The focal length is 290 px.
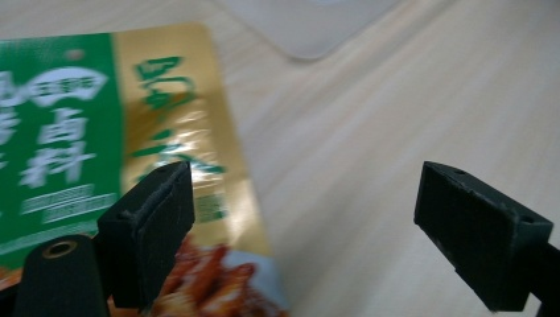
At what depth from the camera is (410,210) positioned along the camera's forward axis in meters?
0.152

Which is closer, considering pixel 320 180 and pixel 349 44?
pixel 320 180

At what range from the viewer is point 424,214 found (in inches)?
3.44

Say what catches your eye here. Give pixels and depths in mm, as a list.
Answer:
- packet [99,119]: 158 mm

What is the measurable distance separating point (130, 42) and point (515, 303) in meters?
0.214

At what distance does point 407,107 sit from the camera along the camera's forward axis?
0.184 metres

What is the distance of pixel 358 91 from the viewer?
18.7 centimetres

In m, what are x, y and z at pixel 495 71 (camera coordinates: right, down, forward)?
(0.154, -0.062, 0.203)

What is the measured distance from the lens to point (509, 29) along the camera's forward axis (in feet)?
0.738

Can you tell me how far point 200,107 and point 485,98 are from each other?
18.6 centimetres

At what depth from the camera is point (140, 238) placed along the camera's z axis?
6.1 centimetres

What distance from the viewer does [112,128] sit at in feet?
0.506

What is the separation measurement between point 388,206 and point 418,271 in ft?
0.110

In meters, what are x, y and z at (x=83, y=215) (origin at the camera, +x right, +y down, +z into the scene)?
(-0.088, 0.026, 0.128)

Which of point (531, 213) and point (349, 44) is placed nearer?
point (531, 213)

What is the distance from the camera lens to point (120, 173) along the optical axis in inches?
5.50

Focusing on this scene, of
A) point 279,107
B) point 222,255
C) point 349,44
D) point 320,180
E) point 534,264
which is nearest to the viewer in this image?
point 534,264

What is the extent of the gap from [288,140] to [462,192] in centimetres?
10.5
